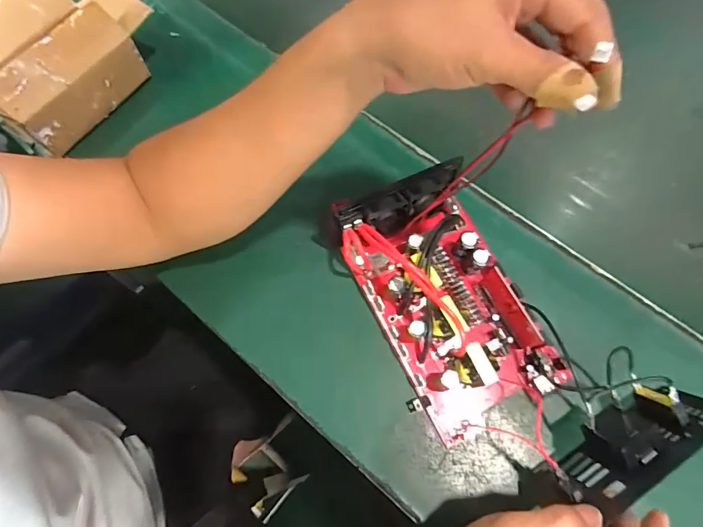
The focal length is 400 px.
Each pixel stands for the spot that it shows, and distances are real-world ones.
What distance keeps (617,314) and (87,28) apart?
1.919 feet

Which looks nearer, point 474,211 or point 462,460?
point 462,460

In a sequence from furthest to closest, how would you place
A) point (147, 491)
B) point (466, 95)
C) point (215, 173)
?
point (466, 95) > point (147, 491) > point (215, 173)

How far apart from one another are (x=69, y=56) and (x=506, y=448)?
550 millimetres

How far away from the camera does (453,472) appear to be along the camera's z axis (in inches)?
12.46

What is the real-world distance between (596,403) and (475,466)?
107 millimetres

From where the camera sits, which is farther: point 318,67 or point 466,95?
point 466,95

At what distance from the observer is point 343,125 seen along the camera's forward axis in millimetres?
266

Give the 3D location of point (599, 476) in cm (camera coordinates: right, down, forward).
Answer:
(17.8, 15.3, 28.0)

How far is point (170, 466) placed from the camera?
16.96 inches

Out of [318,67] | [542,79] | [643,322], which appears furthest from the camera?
[643,322]

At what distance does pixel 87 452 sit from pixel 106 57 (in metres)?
0.386

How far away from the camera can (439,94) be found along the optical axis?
0.578 m

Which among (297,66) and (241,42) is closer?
(297,66)

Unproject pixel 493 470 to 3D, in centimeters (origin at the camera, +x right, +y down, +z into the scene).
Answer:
(11.5, 16.9, 31.7)

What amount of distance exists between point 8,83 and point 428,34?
406 millimetres

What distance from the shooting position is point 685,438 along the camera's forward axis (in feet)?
0.910

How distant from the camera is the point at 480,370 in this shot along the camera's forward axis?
1.040 ft

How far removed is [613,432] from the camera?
0.298 meters

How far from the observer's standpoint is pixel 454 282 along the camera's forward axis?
0.359 meters

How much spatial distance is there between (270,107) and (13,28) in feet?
1.214

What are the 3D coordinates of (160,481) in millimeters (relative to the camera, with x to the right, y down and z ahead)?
(-208, 238, 422)

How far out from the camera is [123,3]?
1.437ft
